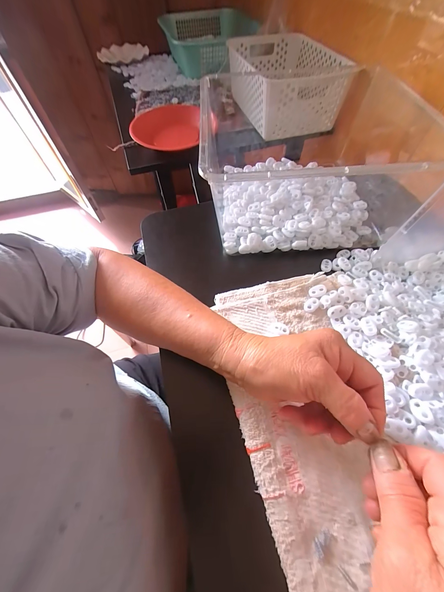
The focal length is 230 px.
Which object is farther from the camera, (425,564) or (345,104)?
(345,104)

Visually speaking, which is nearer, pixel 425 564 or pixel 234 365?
pixel 425 564

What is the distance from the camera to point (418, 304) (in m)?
0.286

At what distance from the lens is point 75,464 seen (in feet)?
0.559

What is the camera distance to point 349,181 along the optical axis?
1.371 feet

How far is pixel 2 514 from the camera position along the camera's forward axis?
5.16 inches

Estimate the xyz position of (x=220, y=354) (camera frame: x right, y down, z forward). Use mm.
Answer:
(-1, 52, 209)

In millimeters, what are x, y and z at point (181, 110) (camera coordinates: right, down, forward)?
(-99, -452, 571)

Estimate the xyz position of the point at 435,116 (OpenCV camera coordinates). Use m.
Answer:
(0.333, -0.280, 0.365)

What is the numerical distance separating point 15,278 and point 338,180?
49.6cm

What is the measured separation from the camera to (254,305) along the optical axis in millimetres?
311

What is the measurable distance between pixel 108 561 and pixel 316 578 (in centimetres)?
15.7

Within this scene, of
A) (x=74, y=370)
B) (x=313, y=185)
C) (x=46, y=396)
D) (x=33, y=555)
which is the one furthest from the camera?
(x=313, y=185)

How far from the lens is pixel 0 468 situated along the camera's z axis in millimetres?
140

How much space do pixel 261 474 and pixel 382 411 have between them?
4.71 inches

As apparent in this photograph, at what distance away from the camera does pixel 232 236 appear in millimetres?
366

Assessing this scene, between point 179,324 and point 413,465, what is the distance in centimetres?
20.2

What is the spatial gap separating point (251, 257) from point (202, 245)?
0.080 metres

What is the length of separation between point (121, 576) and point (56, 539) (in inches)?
2.38

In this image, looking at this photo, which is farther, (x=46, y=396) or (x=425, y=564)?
(x=46, y=396)

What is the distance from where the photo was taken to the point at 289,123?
1.735 feet

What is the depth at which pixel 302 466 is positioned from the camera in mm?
220

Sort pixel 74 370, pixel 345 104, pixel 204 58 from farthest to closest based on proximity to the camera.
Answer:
pixel 204 58 > pixel 345 104 > pixel 74 370
